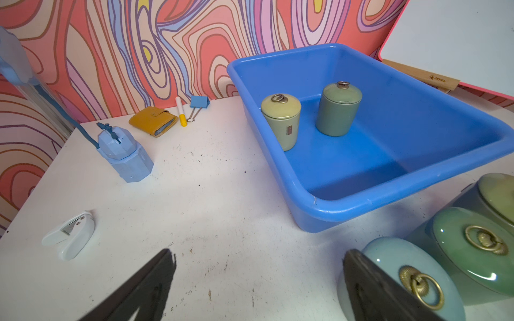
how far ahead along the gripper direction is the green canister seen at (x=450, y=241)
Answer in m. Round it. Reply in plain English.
The axial distance from the jaws to the green canister seen at (x=450, y=241) is 0.06m.

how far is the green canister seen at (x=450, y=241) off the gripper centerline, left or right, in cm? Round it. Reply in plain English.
Lining my fingers up with the green canister seen at (x=450, y=241) takes a sideways move of 19cm right.

